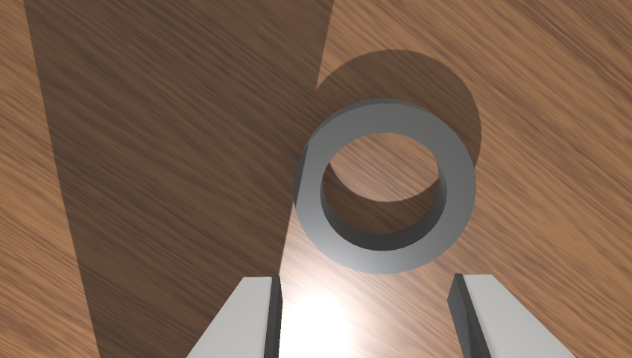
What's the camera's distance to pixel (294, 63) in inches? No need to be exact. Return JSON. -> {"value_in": 10}
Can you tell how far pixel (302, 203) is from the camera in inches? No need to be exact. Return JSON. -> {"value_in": 10}
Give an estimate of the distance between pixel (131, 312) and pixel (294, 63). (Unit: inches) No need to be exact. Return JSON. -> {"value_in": 9}
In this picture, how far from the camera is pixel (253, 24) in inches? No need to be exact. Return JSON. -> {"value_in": 10}
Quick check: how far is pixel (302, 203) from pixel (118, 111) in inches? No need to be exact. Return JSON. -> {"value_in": 5}
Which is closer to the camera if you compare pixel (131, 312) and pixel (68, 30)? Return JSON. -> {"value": "pixel (68, 30)"}
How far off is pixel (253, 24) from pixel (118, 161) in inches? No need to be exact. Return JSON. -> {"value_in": 5}
